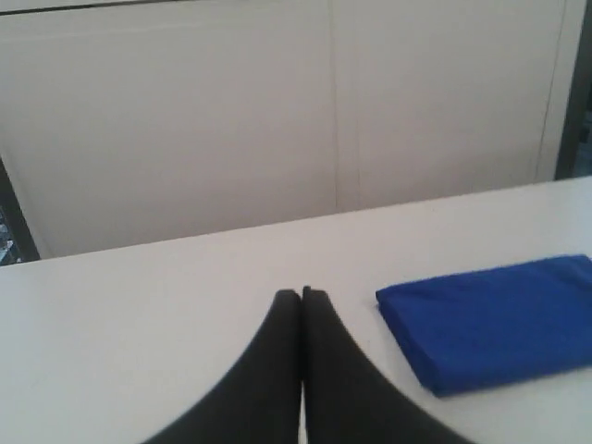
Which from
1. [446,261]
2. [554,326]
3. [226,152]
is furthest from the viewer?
[226,152]

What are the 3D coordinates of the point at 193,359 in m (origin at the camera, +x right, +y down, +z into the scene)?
(-0.115, 0.181, 0.526)

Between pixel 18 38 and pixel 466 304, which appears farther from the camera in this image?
pixel 18 38

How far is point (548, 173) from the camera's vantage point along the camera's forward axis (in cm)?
97.6

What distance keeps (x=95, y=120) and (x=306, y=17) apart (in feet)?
1.273

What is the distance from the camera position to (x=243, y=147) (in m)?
0.827

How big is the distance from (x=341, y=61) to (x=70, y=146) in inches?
18.97

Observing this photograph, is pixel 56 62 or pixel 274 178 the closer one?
pixel 56 62

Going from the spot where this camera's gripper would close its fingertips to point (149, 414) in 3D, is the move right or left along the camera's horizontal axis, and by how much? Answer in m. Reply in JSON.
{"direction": "left", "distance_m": 0.147}

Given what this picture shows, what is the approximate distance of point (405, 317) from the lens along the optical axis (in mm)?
541

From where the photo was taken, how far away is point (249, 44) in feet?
2.483

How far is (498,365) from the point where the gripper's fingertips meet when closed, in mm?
421

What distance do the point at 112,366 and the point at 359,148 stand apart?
561mm

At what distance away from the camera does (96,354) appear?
546mm

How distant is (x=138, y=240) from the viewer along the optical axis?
863mm

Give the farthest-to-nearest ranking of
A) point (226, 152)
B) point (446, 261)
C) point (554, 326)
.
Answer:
point (226, 152) > point (446, 261) > point (554, 326)

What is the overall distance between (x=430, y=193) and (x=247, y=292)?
0.488 metres

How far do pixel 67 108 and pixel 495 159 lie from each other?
807mm

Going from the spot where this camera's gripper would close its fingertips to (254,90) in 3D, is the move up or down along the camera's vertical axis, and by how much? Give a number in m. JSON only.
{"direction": "up", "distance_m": 0.225}

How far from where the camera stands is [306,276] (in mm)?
654

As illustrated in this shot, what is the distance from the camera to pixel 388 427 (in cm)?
6.2

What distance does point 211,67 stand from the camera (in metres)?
0.761

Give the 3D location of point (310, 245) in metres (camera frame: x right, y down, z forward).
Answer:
(0.026, 0.071, 0.728)

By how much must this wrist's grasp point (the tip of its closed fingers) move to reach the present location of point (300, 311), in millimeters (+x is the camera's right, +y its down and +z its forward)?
(0, -7, -18)

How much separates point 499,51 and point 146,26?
0.619 m

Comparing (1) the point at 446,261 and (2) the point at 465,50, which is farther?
(2) the point at 465,50

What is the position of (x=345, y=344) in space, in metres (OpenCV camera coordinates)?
(0.010, 0.028, 0.088)
